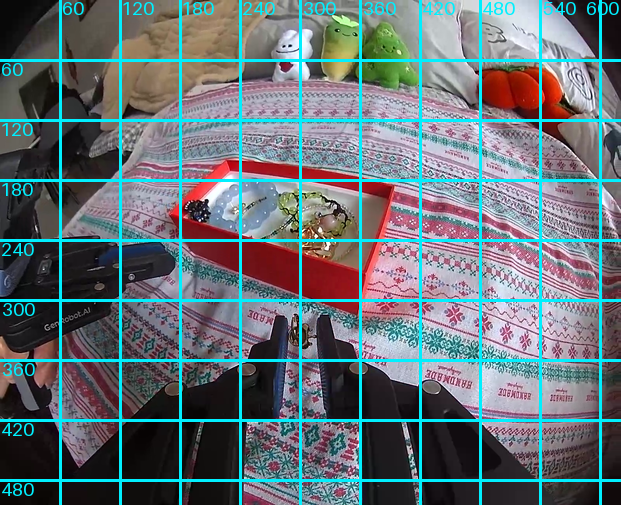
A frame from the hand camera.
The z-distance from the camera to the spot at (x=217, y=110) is 0.447 meters.
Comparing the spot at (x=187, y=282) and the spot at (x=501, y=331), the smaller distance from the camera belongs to the spot at (x=501, y=331).
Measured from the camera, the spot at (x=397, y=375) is 0.142 meters away.
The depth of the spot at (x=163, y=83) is 0.626 meters.
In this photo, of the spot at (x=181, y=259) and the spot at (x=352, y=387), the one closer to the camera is the spot at (x=352, y=387).
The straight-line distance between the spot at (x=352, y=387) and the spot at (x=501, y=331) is 0.161 meters.
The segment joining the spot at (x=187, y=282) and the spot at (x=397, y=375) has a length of 0.204 meters.
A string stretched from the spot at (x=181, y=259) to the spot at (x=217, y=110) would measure 0.420 meters.
